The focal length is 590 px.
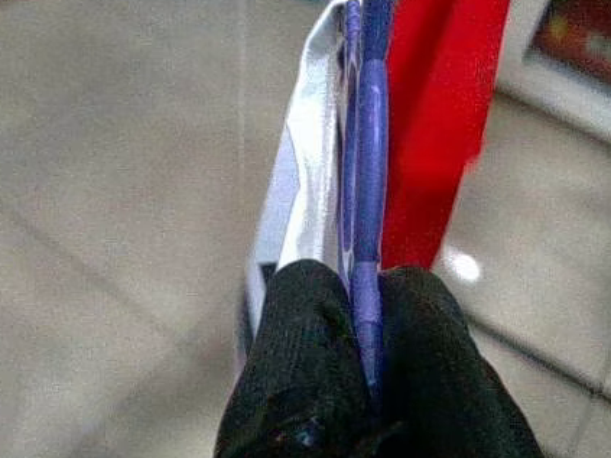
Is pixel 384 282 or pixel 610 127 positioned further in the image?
pixel 610 127

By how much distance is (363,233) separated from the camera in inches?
3.43

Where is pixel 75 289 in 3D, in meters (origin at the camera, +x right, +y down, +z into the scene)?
(-0.351, 0.094, 0.892)

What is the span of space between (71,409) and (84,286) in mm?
189

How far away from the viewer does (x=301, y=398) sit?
59 millimetres

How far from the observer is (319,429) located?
0.057 metres

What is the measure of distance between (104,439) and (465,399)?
2.678ft

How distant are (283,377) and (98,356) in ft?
2.789

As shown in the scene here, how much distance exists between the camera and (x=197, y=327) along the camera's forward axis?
2.880 ft

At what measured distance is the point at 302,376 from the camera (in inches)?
2.45

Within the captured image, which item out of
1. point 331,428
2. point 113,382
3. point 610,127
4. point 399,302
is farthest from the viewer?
point 610,127

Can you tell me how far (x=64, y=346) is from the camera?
84.4 centimetres

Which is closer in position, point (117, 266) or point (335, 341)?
point (335, 341)

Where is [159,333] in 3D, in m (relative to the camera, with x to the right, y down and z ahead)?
(-0.217, 0.156, 0.867)

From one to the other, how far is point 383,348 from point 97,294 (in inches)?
34.81

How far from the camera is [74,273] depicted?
90.7 cm

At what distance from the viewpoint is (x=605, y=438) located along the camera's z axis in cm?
83.2

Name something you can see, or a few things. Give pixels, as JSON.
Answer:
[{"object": "purple hanger", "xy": [370, 98]}]
